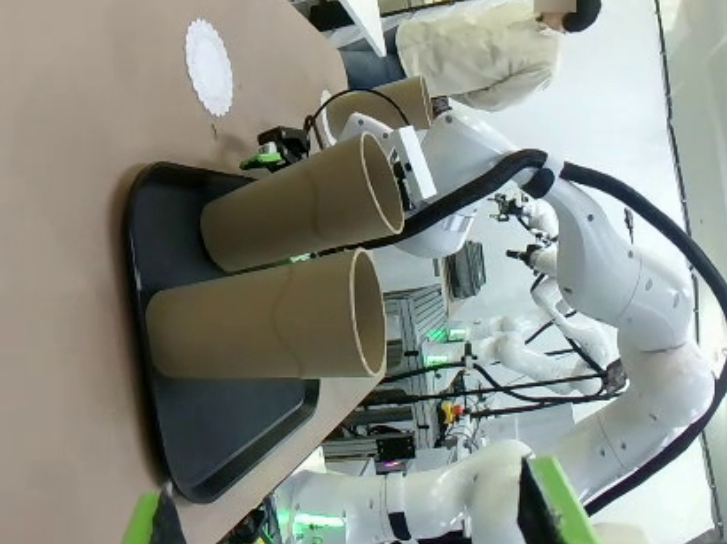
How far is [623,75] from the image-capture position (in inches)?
129.29

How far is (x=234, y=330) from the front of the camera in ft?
1.32

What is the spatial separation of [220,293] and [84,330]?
93mm

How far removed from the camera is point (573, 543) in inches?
3.86

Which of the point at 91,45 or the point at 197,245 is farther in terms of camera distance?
the point at 197,245

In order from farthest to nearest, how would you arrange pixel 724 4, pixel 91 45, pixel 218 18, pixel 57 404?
1. pixel 724 4
2. pixel 218 18
3. pixel 91 45
4. pixel 57 404

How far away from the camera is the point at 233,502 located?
51.5 centimetres

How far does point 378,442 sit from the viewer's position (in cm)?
252.6

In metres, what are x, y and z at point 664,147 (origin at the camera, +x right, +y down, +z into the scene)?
(1.705, -0.690, 3.332)

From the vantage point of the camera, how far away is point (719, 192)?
3.65 meters

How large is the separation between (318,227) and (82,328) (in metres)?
0.21

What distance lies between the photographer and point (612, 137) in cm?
337.7

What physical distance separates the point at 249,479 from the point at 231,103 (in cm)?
37.6

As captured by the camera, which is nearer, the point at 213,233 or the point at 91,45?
the point at 91,45

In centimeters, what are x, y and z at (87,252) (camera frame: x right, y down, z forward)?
(-17.6, -1.2, 38.6)

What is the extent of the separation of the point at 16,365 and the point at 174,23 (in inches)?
13.83

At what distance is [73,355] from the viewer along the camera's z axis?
0.36 metres

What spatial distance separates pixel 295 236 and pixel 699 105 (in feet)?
12.79

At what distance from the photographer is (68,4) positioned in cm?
37.8

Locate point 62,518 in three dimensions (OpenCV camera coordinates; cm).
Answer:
(-17.0, 14.2, 32.2)

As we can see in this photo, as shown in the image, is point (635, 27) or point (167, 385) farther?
point (635, 27)

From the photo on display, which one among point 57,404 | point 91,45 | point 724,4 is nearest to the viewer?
point 57,404

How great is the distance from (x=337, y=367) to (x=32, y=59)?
26.9cm
